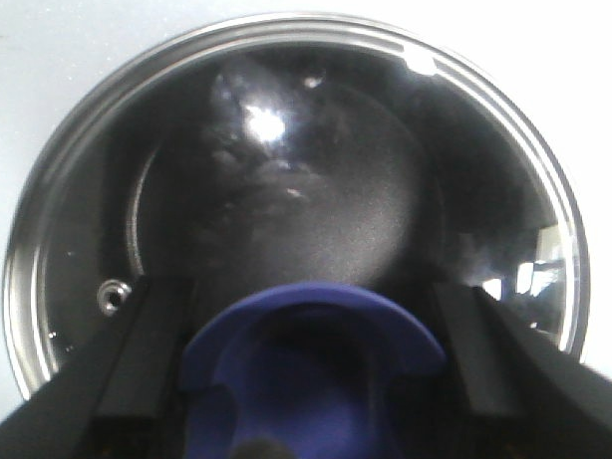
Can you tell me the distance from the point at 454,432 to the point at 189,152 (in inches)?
6.38

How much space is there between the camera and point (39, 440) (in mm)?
68

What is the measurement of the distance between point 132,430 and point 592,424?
65 millimetres

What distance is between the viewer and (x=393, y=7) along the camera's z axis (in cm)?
20.7

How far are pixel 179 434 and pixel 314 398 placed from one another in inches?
1.22

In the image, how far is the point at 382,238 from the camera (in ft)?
0.741

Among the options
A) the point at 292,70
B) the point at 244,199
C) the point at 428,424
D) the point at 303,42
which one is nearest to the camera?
the point at 428,424

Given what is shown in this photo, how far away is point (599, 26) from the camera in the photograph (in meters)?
0.213

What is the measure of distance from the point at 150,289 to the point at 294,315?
0.031 m

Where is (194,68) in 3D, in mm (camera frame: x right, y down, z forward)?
(-33, -49, 146)

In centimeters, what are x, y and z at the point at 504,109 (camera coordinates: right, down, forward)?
(6.0, -3.6, 14.6)

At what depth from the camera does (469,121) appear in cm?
16.7

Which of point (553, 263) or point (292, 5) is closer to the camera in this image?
point (553, 263)

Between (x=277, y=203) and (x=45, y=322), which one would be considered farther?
(x=277, y=203)

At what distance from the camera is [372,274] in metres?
0.229

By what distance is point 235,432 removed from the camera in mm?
106

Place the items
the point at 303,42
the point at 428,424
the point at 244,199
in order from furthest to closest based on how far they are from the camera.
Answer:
the point at 244,199 → the point at 303,42 → the point at 428,424

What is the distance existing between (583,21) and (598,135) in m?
0.052

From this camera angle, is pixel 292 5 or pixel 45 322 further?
pixel 292 5

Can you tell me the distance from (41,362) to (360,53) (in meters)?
0.141

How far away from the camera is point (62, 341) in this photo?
0.159 m

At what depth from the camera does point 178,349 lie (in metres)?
0.091

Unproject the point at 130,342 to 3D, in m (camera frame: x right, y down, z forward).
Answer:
(-0.031, 0.020, 0.089)
